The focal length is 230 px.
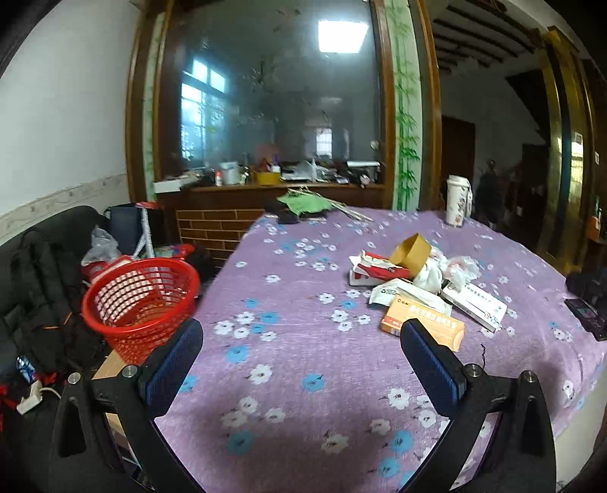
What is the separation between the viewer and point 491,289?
0.336 m

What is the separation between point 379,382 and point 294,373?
0.089 metres

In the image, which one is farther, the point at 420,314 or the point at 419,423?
the point at 420,314

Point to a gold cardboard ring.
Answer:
(412, 252)

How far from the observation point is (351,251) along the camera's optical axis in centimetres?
52.3

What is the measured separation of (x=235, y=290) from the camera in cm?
36.5

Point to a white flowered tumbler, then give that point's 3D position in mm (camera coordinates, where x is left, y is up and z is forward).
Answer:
(458, 201), at (-562, 182, 688)

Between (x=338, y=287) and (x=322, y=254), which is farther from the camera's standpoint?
(x=322, y=254)

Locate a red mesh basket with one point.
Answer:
[140, 300]

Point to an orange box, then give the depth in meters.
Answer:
(441, 325), 0.239 meters

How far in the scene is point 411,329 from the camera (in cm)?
9.6

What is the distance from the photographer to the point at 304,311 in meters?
0.324

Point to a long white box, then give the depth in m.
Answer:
(476,303), 0.273 m

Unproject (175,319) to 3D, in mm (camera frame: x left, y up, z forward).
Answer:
(165, -87, 262)

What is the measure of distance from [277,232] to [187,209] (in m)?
0.755

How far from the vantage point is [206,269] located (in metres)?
1.112

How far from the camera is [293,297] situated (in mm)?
357

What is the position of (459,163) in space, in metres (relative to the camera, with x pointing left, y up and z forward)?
(-3.216, 1.807, 3.707)

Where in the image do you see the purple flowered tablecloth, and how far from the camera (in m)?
(288, 364), 0.233 m

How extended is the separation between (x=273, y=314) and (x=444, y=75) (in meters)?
5.439

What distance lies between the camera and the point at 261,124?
108.4 cm

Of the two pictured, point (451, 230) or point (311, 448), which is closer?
point (311, 448)

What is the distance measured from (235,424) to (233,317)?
0.528 ft
